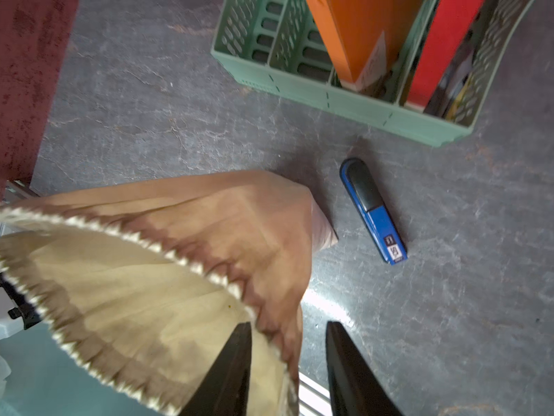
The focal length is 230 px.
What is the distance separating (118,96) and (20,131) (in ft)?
0.865

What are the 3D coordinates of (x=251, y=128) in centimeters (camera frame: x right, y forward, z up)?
(-4.1, 39.1, 12.4)

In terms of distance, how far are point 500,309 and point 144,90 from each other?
0.664 meters

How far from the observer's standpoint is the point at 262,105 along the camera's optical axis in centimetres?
38.3

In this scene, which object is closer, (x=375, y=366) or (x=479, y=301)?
(x=479, y=301)

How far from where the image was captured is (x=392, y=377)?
363 millimetres

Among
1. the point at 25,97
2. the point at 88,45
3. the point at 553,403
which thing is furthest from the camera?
the point at 25,97

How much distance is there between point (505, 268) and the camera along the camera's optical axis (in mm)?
314

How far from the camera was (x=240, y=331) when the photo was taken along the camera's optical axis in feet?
0.291

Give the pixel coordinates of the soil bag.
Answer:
(173, 223)

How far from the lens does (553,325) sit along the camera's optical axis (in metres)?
0.304

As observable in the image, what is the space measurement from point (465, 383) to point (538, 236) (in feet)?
0.727

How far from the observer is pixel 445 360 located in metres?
0.342

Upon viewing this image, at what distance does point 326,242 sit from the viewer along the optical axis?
361 mm

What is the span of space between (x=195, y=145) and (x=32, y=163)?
1.481 feet

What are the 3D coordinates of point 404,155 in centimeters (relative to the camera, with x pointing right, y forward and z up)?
(18.9, 33.5, 7.2)

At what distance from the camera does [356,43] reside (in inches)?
8.38

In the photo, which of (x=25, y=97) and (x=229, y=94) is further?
(x=25, y=97)
